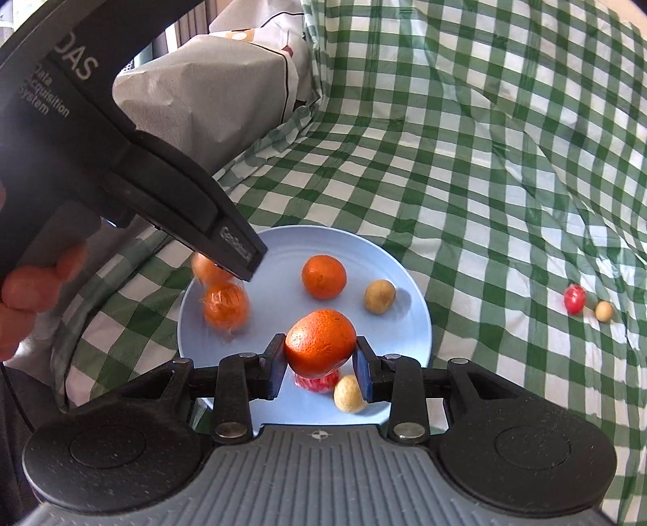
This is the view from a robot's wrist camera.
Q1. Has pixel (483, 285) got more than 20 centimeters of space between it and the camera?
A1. Yes

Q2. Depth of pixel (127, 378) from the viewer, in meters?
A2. About 0.195 meters

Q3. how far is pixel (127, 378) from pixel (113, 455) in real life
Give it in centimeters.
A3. About 19.9 centimeters

